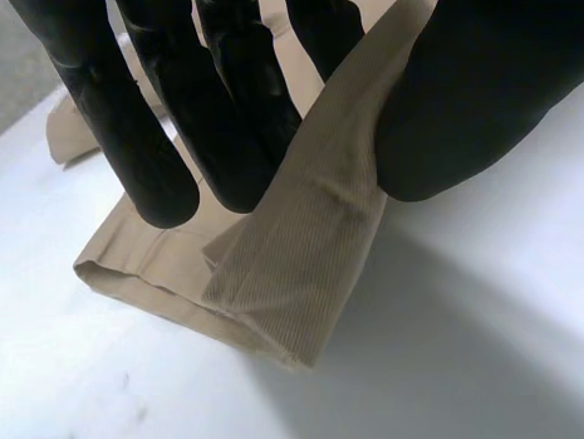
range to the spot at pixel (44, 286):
32.4cm.
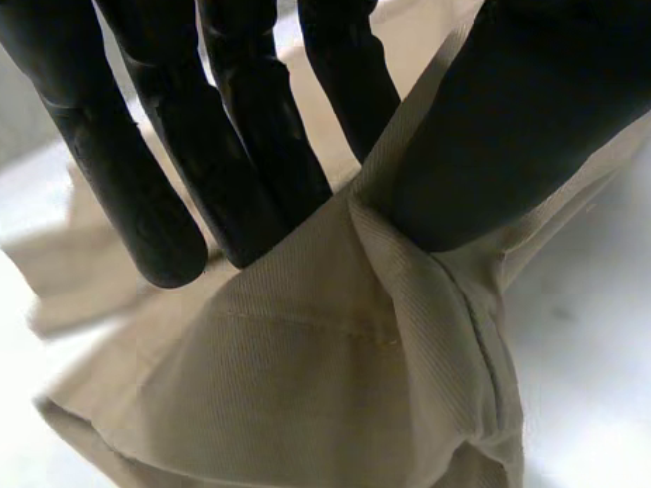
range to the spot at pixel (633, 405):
17.4cm.
